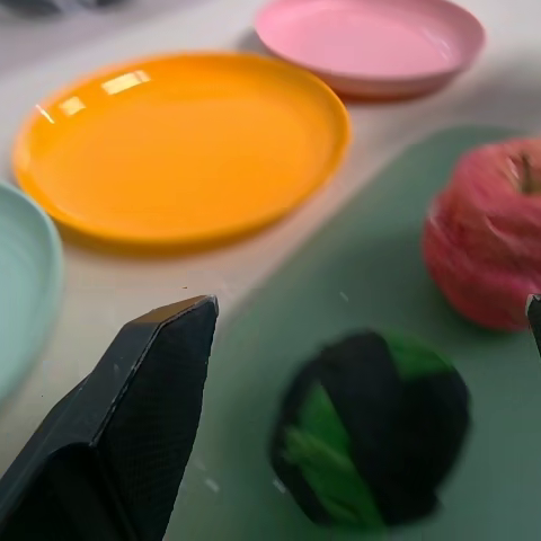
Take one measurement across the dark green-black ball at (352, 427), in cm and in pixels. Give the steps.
Real size ≈ 5.0 cm
Endpoints: (281, 406), (456, 458)
Apparent size = √((456 - 281)² + (458 - 406)²) = 183 px
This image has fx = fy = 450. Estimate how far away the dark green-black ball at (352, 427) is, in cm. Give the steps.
Distance from the camera = focal length · real size / apparent size = 450 · 5.0 / 183 = 12.3 cm
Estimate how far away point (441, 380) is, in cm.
12.6
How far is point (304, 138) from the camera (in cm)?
29.2
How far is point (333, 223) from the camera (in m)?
0.243
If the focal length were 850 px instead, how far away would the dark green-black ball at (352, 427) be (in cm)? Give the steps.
Distance from the camera = focal length · real size / apparent size = 850 · 5.0 / 183 = 23.2 cm
